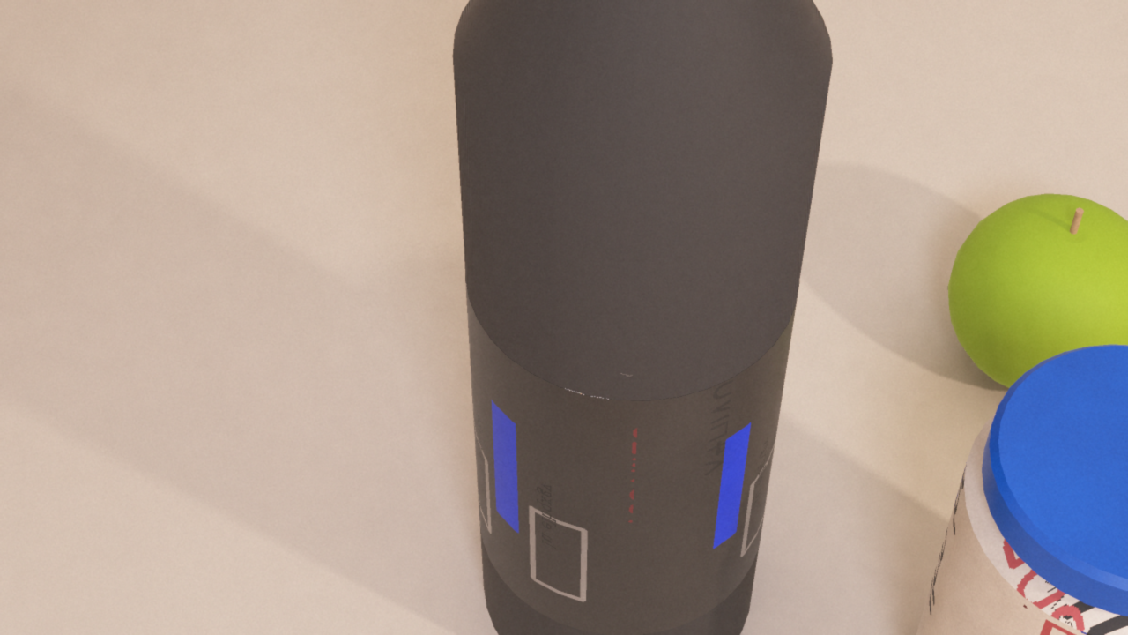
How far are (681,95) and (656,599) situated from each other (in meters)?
0.19

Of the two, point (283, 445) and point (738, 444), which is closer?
point (738, 444)

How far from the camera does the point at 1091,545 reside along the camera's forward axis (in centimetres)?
45.8

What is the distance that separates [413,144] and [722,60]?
1.163 ft

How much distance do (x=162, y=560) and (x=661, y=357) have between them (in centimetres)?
23.7

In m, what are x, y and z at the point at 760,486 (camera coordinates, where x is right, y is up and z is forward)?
(0.056, -0.048, 0.531)

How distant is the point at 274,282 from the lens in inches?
27.28

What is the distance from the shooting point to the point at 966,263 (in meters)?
0.64

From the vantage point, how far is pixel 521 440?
496mm

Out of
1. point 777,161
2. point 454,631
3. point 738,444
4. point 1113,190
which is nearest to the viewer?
point 777,161

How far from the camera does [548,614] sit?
555mm

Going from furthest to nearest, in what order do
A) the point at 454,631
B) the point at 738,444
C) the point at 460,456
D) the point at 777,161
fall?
the point at 460,456 > the point at 454,631 > the point at 738,444 > the point at 777,161

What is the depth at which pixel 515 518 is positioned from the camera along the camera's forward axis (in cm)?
52.8

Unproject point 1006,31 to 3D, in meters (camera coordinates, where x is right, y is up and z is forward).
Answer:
(0.186, 0.120, 0.783)

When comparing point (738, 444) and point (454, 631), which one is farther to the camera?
point (454, 631)

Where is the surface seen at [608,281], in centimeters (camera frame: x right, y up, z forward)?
(1.0, 0.8, 43.0)

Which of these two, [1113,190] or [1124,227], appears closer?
[1124,227]

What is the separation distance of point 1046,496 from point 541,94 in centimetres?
16.9

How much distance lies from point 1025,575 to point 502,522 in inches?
5.91

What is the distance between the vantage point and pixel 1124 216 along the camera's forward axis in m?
0.71

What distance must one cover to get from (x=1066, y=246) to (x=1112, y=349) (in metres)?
0.13

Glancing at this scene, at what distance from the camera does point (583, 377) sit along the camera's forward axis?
0.46 metres

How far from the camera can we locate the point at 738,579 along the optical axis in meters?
0.56
